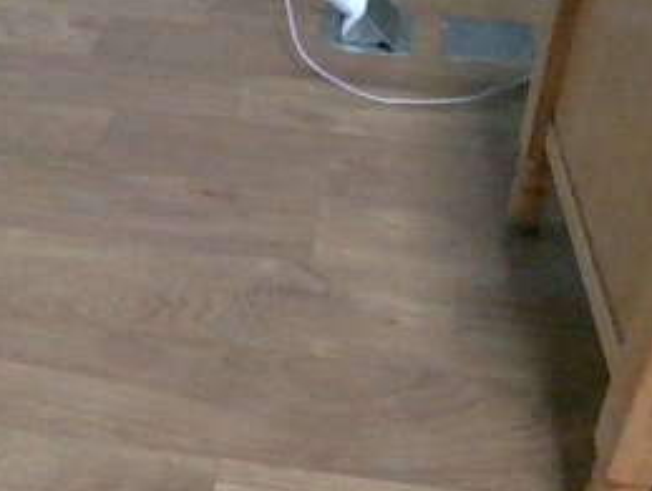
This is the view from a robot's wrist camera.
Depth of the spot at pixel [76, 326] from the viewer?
859 millimeters
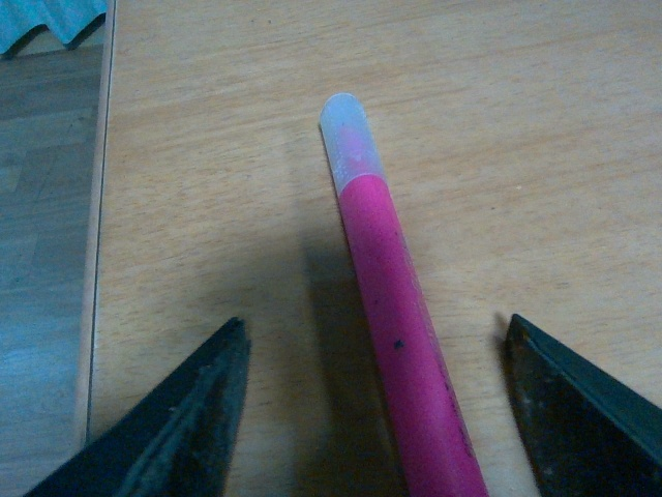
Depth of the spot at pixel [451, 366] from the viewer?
103 millimeters
